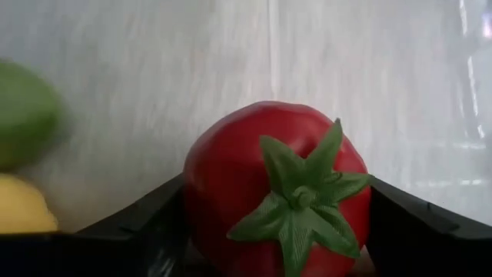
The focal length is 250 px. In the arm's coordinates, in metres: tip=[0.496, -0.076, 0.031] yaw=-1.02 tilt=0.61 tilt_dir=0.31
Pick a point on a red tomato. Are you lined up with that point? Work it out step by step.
Red tomato: at (278, 193)
Where the gripper would land if it went straight down: (272, 182)
Error right in the picture ≈ -0.008 m, ignoring height (the point only appears right of the landing spot because of the viewpoint)
Error up in the picture ≈ -0.005 m
Picture right, in the arm's axes = (cos(yaw), sin(yaw)) = (cos(-1.02), sin(-1.02)) = (0.523, -0.852)
Picture up, in the arm's axes = (-sin(yaw), cos(yaw)) = (0.852, 0.523)
Move = error right × picture right + error up × picture up = -0.008 × (0.523, -0.852) + (-0.005) × (0.852, 0.523) = (-0.008, 0.004) m
New position = tip + move = (0.496, -0.076) + (-0.008, 0.004) = (0.488, -0.072) m
Length of the move = √((-0.008)² + 0.004²) = 0.009 m
Lined up (within 0.02 m)? 0.009 < 0.02, so yes
